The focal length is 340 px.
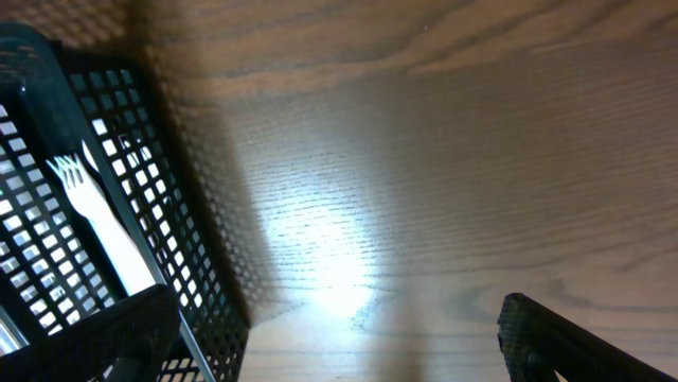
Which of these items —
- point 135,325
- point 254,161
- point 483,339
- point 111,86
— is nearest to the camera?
point 135,325

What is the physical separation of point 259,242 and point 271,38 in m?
0.161

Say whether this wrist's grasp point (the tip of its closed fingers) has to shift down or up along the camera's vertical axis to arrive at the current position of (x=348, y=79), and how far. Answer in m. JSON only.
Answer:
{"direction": "up", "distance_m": 0.110}

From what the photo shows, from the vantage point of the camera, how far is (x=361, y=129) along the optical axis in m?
0.248

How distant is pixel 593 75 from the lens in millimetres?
220

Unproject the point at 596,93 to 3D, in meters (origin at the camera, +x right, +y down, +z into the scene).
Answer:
(0.172, -0.063, 0.224)

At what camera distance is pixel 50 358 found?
0.060 meters

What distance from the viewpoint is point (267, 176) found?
26.9 cm

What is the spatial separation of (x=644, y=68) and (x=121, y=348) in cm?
30.1

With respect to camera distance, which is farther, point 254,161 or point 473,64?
point 254,161

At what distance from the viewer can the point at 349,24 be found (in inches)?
8.74

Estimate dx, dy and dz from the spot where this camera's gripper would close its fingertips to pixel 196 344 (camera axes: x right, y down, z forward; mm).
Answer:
(-91, 67, 130)

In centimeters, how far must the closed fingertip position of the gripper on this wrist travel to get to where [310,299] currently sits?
22.8

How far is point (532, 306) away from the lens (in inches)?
3.23

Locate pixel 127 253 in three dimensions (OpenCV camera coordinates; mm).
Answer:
(-178, 54, 291)

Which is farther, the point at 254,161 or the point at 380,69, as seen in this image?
the point at 254,161

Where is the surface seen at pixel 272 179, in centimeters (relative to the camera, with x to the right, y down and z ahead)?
(-4.9, -0.7, 27.0)

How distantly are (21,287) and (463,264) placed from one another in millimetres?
327

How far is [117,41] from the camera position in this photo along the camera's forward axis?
9.42 inches

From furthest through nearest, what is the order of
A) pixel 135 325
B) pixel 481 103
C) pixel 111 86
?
pixel 481 103, pixel 111 86, pixel 135 325

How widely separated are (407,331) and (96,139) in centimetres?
28.3

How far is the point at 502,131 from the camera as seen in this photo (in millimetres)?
239

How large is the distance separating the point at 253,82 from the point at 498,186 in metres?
0.193

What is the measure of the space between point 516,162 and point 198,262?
247mm

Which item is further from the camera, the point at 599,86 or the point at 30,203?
the point at 30,203

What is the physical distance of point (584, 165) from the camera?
0.242 m

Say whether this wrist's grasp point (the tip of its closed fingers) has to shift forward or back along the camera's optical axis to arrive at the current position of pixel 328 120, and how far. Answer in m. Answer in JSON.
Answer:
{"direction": "forward", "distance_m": 0.153}
